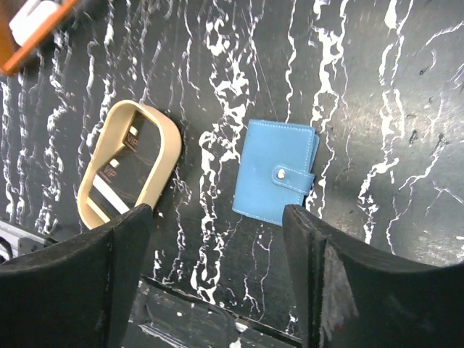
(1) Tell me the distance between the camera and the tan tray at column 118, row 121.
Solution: about 376 millimetres
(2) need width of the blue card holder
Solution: about 80 millimetres
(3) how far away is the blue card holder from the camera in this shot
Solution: about 293 millimetres
